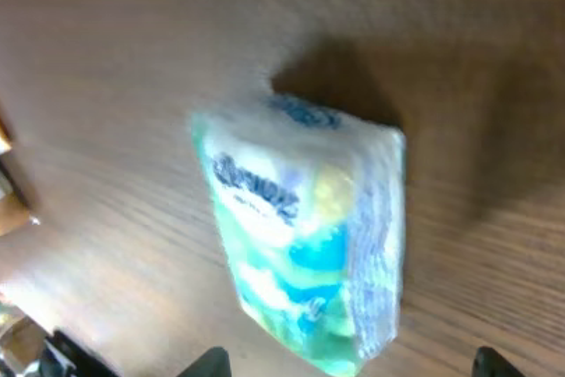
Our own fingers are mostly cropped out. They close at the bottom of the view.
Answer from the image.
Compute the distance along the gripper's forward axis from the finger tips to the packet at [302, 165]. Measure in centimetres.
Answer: 1.1 cm in the pointing direction.
